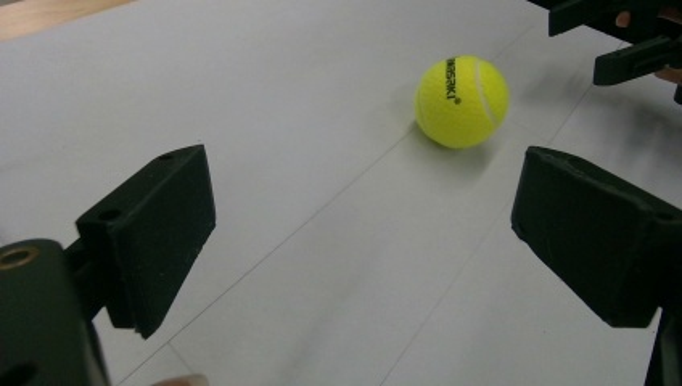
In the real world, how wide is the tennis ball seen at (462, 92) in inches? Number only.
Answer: 2.4
